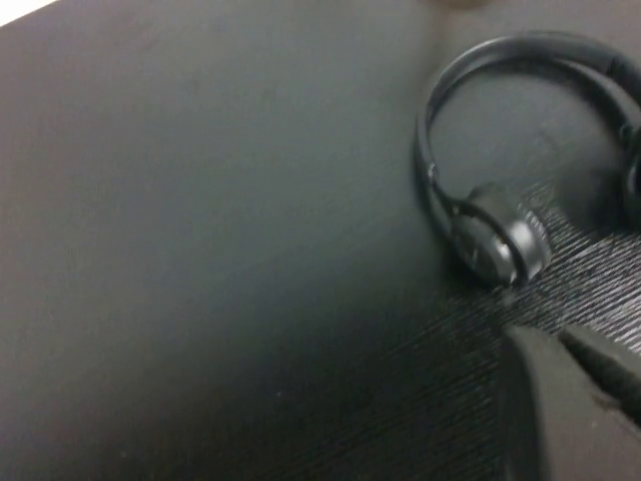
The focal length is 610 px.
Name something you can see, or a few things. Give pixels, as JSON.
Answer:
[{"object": "headphones", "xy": [496, 241]}]

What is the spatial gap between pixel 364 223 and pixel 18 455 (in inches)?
10.94

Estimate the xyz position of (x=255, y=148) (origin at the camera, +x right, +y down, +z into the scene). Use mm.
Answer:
(-52, -75, 469)

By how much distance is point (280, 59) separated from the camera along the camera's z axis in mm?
501

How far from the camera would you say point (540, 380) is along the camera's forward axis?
0.316 feet

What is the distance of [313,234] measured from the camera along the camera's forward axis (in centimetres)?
42.2

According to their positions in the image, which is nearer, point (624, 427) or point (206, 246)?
point (624, 427)

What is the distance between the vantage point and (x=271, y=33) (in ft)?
1.685

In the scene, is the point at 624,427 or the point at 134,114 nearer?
the point at 624,427

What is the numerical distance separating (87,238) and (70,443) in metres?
0.153

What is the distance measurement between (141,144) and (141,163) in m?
0.018

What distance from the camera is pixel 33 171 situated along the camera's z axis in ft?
1.645

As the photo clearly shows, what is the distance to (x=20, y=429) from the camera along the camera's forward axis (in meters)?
0.417

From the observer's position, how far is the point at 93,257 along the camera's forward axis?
0.462 m

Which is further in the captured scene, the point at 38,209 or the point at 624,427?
the point at 38,209

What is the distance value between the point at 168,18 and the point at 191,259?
237 millimetres

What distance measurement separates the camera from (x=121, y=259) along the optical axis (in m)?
0.457

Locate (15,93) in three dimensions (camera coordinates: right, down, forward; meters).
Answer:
(-0.269, -0.134, 0.538)
